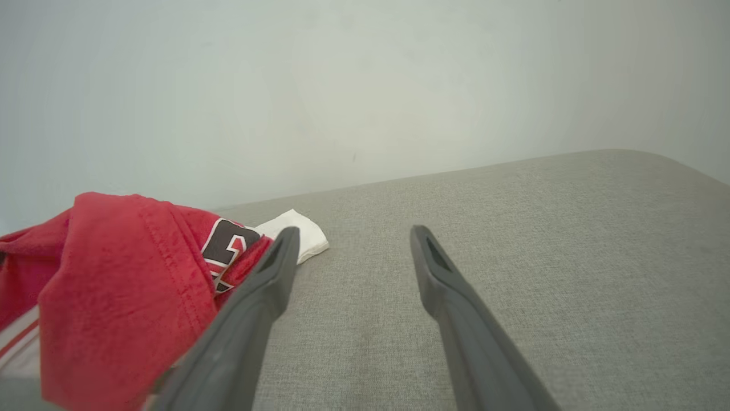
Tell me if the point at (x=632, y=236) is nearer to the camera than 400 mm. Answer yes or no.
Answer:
Yes
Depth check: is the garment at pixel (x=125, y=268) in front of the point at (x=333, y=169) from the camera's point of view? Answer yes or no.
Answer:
Yes
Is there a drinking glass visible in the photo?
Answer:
No, there is not.
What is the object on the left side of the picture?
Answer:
It is a crumpled piece of red fabric with black and white details.
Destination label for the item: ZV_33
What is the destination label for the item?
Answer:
The destination label for the item is ZV_33.
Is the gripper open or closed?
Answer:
The gripper is open.
